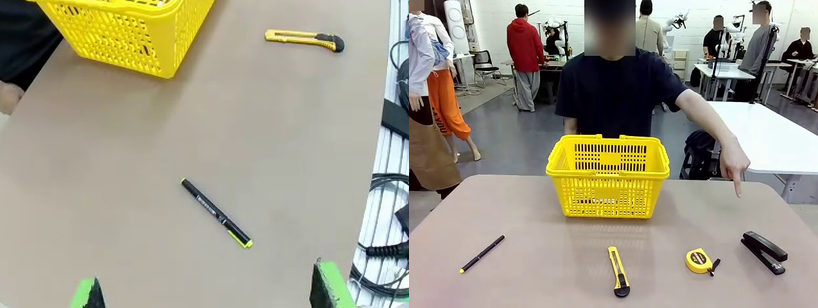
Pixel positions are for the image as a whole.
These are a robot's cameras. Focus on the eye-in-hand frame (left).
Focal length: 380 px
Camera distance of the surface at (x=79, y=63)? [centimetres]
65 cm
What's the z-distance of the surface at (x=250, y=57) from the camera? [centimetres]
64 cm
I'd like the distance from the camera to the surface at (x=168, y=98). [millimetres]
606 mm
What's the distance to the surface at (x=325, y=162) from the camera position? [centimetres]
55 cm
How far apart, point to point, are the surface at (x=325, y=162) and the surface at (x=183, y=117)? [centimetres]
23 cm
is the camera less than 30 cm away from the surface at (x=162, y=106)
no
